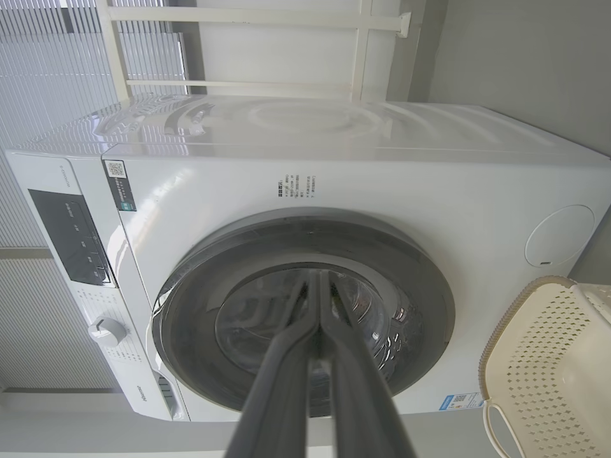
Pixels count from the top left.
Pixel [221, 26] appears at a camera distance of 972 millimetres.
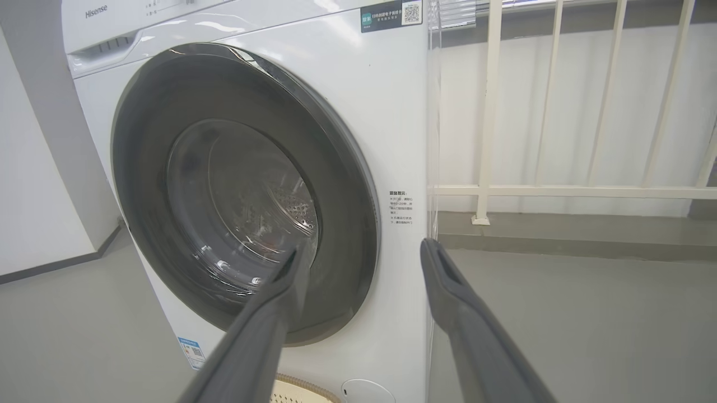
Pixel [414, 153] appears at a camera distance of 324 millimetres.
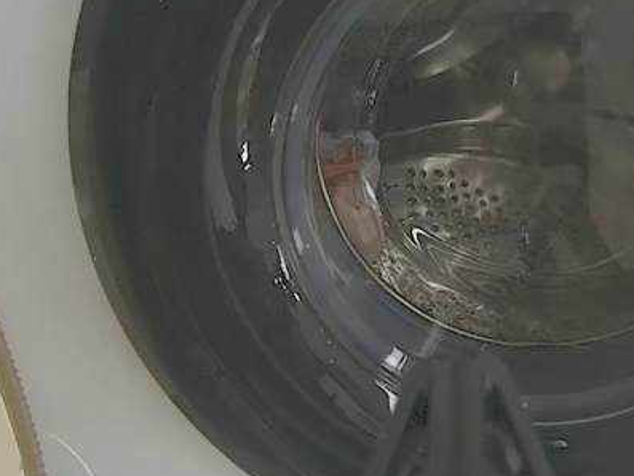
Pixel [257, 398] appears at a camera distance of 458 millimetres.
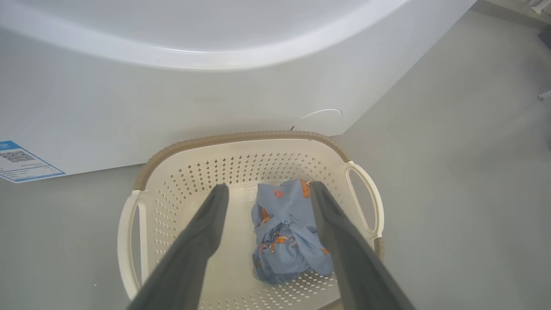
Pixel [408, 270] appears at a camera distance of 370 millimetres.
